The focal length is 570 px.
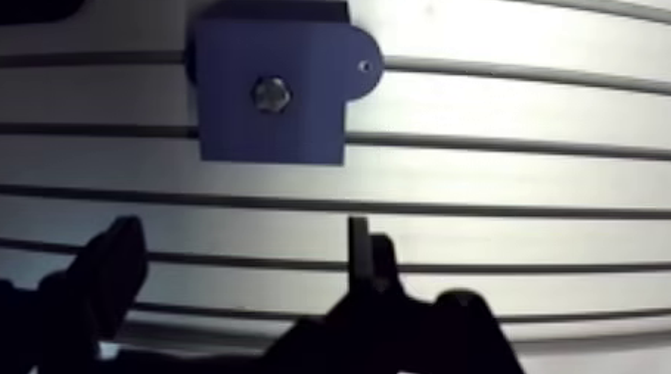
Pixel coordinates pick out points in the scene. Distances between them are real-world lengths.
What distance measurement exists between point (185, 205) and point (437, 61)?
194 millimetres

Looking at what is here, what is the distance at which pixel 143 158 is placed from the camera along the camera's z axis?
365 millimetres

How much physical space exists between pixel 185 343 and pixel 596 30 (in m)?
0.381

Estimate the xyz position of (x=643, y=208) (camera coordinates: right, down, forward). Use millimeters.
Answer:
(232, 17, 381)

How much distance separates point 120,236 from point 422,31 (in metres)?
0.230

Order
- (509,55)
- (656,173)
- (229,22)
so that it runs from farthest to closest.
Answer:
(656,173), (509,55), (229,22)

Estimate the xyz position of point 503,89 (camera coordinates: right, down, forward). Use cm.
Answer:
(10.5, -6.1, 34.1)

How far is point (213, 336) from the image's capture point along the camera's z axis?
440mm

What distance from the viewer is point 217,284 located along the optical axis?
41.3 cm

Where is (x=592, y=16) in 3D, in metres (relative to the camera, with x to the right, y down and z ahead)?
(0.161, -0.106, 0.317)

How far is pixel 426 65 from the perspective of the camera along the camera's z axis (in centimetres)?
33.9

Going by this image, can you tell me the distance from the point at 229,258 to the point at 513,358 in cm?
32.7

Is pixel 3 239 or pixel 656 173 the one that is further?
pixel 3 239

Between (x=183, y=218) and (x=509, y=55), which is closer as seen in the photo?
(x=509, y=55)

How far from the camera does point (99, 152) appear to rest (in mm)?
364

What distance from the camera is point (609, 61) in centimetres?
32.9

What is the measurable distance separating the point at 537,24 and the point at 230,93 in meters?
0.190

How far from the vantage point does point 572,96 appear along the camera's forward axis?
342 millimetres

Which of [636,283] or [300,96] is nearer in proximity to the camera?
[300,96]

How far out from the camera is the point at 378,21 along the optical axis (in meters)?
0.322

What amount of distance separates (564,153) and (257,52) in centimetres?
22.3

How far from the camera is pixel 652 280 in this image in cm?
41.3

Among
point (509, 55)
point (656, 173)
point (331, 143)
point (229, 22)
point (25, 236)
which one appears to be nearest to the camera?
point (229, 22)
